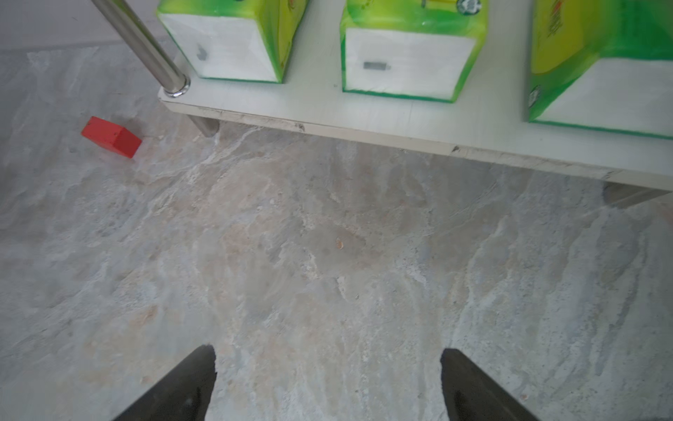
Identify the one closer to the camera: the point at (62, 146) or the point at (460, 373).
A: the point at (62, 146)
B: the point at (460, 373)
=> B
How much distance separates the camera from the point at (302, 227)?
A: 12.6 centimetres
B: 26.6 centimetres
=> B
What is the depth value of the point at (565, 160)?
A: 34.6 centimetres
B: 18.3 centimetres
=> B
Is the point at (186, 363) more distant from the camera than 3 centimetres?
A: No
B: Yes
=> B
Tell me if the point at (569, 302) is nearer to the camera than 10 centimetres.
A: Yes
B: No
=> B
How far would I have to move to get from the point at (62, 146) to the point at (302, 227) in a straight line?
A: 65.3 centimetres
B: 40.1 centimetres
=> B
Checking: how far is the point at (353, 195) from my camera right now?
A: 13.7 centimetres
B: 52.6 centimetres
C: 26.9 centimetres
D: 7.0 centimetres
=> C
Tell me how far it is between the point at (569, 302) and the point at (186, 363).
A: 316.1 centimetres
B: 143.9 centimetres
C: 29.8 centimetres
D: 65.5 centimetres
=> C
